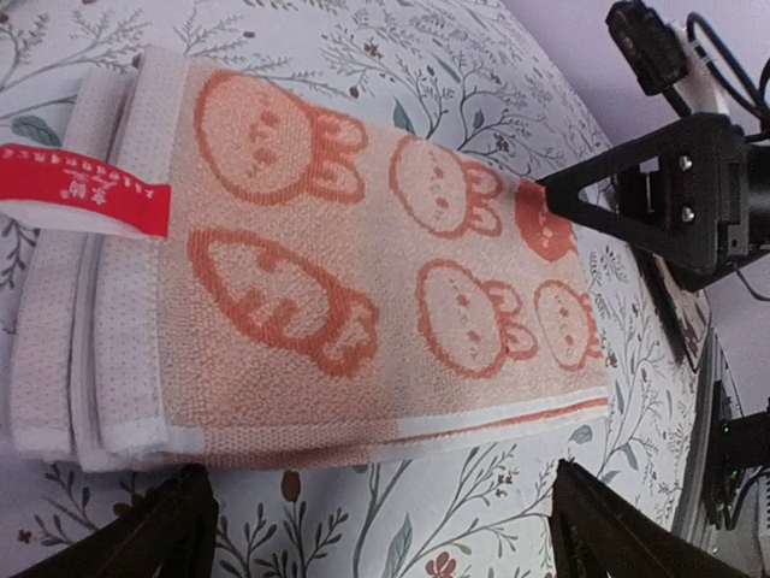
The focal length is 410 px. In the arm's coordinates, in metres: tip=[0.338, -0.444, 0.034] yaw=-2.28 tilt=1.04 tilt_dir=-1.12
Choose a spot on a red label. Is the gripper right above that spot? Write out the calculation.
Red label: at (43, 175)
Spot straight below the gripper: (329, 487)
Offset right in the image ≈ -0.092 m
Offset up in the image ≈ 0.052 m
Image right, in the arm's axes = (cos(yaw), sin(yaw)) = (cos(-2.28), sin(-2.28)) = (-0.651, -0.759)
Image up, in the arm's axes = (-sin(yaw), cos(yaw)) = (0.759, -0.651)
Move = offset right · image right + offset up · image up = -0.092 · (-0.651, -0.759) + 0.052 · (0.759, -0.651) = (0.099, 0.036) m
Goal = tip + move = (0.338, -0.444) + (0.099, 0.036) = (0.437, -0.408) m
Distance to move = √(0.099² + 0.036²) = 0.105 m
Lined up (within 0.02 m)? 0.105 ≥ 0.02, so no
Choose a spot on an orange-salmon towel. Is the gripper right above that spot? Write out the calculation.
Orange-salmon towel: at (359, 295)
Spot straight below the gripper: (329, 487)
Offset right in the image ≈ 0.000 m
Offset up in the image ≈ 0.060 m
Image right, in the arm's axes = (cos(yaw), sin(yaw)) = (cos(-2.28), sin(-2.28)) = (-0.651, -0.759)
Image up, in the arm's axes = (-sin(yaw), cos(yaw)) = (0.759, -0.651)
Move = offset right · image right + offset up · image up = 0.000 · (-0.651, -0.759) + 0.060 · (0.759, -0.651) = (0.046, -0.039) m
Goal = tip + move = (0.338, -0.444) + (0.046, -0.039) = (0.384, -0.483) m
Distance to move = √(0.046² + (-0.039)²) = 0.060 m
Lined up (within 0.02 m)? 0.060 ≥ 0.02, so no
